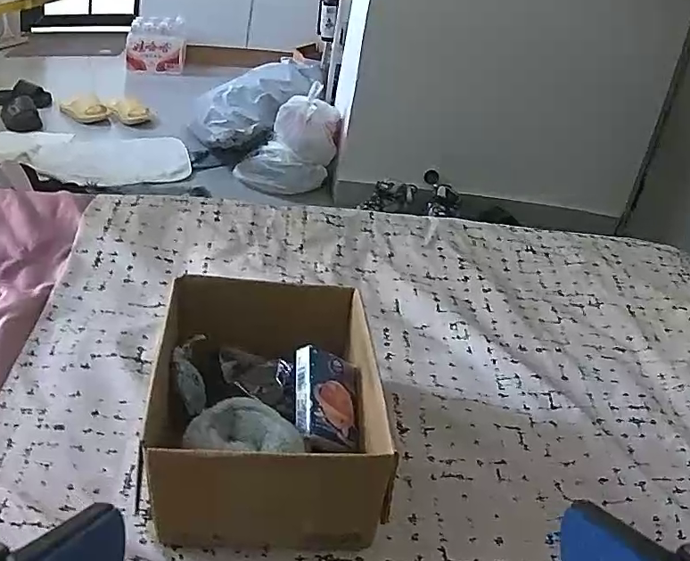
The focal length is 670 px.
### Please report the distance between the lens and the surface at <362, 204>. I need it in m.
roughly 1.809 metres

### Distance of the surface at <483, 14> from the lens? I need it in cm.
roughly 161.4 centimetres

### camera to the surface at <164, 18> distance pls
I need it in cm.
roughly 257.9 centimetres

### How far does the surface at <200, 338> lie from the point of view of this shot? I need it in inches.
roughly 20.4 inches

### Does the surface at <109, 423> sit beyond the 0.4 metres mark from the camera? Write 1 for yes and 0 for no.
1

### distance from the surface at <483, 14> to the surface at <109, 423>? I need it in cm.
roughly 147.5 centimetres

